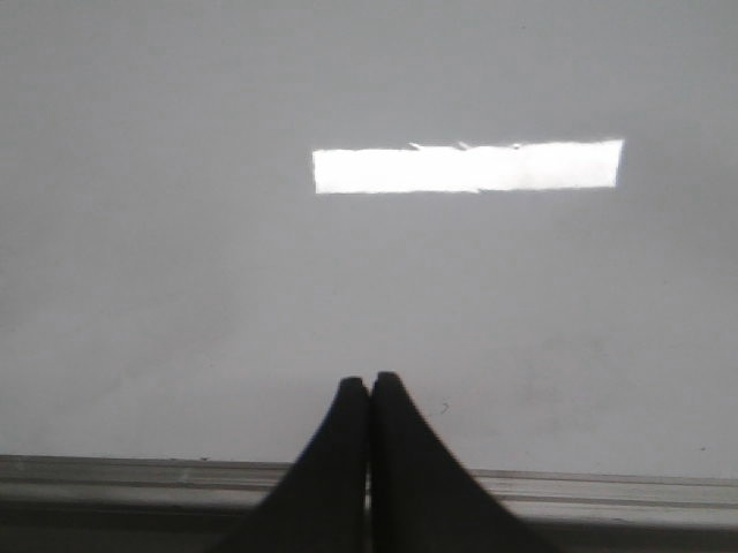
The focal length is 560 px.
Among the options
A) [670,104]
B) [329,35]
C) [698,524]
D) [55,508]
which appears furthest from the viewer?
[329,35]

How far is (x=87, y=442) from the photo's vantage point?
0.252 metres

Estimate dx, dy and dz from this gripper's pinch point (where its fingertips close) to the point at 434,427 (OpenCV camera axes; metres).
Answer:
(0.025, 0.039, 0.126)

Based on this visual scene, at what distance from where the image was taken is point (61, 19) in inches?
12.81

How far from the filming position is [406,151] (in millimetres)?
285

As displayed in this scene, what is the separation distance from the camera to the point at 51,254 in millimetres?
282

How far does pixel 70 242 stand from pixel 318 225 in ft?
0.407

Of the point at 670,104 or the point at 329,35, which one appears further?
the point at 329,35

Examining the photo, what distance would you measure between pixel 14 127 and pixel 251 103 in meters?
0.129

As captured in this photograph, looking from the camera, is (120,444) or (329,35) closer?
(120,444)

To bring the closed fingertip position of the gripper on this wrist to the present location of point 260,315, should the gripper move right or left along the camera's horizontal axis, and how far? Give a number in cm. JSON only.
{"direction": "left", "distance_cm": 5.4}

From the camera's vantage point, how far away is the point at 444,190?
0.277 meters

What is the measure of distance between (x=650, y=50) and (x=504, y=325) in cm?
16.5

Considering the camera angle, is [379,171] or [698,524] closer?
[698,524]

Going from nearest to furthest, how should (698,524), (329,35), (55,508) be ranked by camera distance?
(698,524) → (55,508) → (329,35)

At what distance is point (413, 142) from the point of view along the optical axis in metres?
0.286

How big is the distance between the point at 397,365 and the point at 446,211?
0.078 metres

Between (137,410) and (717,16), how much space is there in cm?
34.7

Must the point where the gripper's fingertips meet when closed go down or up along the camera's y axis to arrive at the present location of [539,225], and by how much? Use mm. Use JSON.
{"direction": "up", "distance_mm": 50}

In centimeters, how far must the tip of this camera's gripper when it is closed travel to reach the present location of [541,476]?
14.7

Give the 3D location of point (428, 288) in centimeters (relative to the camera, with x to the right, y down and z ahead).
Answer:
(2.6, 1.1, 26.2)

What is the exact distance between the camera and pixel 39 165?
0.298 metres

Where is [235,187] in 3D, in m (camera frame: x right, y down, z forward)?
(-0.070, -0.039, 0.285)

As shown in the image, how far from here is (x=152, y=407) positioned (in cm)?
25.5

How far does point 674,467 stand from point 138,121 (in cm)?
30.1

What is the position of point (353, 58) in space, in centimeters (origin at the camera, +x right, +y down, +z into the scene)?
(-1.1, -11.1, 30.4)

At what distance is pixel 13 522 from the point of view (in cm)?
25.4
